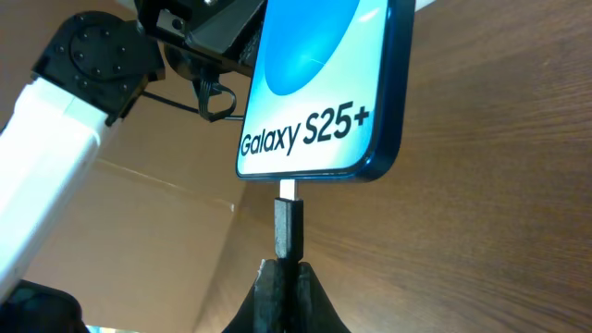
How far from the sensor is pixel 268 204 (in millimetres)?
741

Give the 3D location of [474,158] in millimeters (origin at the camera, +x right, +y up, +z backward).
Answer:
(193, 7, -318)

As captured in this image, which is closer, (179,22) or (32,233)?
(179,22)

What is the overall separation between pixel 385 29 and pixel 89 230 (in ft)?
3.059

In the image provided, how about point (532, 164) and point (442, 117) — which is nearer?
point (532, 164)

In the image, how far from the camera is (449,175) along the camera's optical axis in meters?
0.337

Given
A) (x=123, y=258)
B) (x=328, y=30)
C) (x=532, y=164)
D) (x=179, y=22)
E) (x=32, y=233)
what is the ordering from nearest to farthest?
(x=328, y=30), (x=179, y=22), (x=32, y=233), (x=532, y=164), (x=123, y=258)

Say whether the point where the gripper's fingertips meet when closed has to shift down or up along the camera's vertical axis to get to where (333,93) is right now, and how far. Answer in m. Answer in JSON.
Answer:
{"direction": "up", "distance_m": 0.053}

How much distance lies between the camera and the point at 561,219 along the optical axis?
0.235 m

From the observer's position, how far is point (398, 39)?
68mm

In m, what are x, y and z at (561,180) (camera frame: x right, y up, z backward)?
(0.220, -0.013, -0.244)

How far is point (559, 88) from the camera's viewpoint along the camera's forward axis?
0.892 feet

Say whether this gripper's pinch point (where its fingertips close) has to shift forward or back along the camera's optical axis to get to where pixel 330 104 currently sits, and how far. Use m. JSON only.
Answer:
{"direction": "back", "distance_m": 0.017}

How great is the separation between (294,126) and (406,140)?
363mm

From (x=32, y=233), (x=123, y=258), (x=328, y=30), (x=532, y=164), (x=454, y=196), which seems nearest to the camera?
(x=328, y=30)

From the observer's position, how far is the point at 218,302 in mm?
788

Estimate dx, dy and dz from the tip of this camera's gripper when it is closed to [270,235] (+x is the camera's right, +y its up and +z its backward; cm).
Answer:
(-5.1, -12.2, -57.7)

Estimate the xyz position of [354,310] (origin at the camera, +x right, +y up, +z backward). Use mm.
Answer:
(78, -185, -381)

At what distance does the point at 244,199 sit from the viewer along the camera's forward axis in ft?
3.013

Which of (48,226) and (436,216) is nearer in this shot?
(48,226)

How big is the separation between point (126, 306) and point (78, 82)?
825mm

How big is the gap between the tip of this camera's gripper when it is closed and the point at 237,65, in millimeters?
132

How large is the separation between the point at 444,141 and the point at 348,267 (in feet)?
0.689

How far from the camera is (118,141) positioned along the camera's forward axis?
80.1 cm

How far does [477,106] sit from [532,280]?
0.617 ft

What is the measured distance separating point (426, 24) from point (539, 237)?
36.3 cm

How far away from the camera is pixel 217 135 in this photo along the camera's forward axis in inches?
35.72
